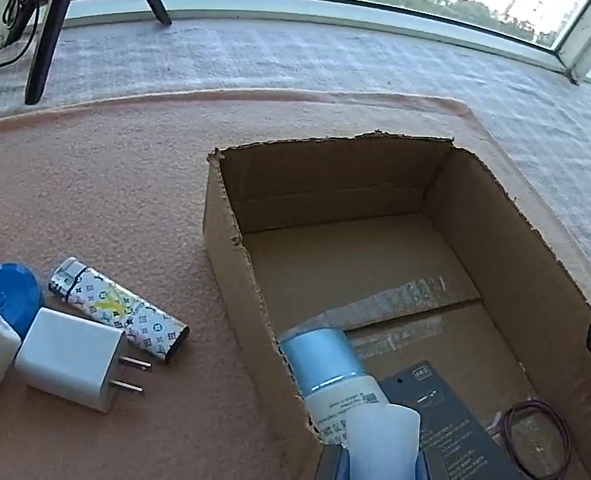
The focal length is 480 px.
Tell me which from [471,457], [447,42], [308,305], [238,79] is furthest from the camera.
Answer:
[447,42]

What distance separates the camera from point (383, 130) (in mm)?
408

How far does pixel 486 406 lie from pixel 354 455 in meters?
0.155

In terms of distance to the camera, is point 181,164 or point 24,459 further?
point 181,164

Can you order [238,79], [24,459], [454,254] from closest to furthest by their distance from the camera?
[24,459] < [454,254] < [238,79]

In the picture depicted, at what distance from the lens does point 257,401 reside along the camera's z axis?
217 mm

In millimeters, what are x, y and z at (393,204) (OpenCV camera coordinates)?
(64, -25, 314)

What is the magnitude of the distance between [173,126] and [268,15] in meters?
0.265

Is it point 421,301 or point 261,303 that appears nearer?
point 261,303

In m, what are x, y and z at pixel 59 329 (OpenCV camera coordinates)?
(-0.110, 0.035, 0.197)

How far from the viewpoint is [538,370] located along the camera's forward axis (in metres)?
0.248

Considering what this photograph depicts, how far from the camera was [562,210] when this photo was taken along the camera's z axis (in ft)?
1.344

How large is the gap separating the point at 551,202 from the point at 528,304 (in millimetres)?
206

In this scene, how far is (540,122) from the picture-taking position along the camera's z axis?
54.2 centimetres

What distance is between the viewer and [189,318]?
0.790 feet

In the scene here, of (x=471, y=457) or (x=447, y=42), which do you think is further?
(x=447, y=42)

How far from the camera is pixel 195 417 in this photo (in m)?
0.205

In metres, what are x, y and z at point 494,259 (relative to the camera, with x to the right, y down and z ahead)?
(0.123, 0.009, 0.277)

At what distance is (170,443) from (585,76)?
0.898 metres

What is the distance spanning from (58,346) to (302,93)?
30.4cm

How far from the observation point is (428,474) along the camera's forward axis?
0.310 feet

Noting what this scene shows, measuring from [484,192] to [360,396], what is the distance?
162 millimetres

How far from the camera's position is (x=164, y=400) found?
0.681 ft
